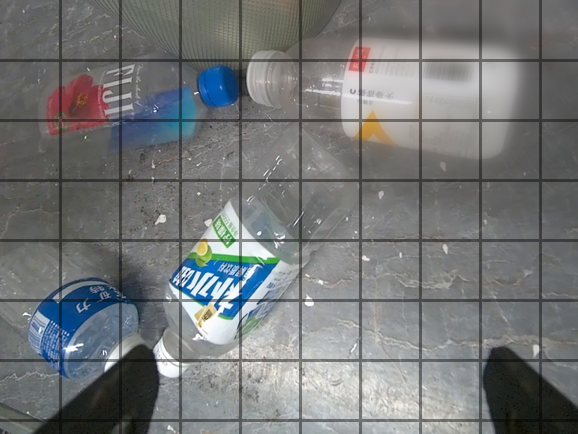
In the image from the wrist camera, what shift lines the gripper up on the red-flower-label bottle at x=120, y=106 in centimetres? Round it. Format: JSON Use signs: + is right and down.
{"right_cm": -17, "down_cm": -1}
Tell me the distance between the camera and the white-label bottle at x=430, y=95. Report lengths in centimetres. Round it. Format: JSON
{"value_cm": 20}
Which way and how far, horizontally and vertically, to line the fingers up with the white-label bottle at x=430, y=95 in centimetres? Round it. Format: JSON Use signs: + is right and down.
{"right_cm": 6, "down_cm": -3}
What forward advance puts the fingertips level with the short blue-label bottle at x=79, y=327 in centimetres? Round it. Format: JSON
{"value_cm": 12}
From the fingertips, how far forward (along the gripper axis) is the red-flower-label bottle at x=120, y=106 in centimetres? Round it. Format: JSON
{"value_cm": 20}
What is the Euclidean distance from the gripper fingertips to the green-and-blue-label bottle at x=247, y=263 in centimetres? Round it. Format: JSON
{"value_cm": 14}
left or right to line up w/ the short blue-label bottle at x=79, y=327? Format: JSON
{"value": "left"}
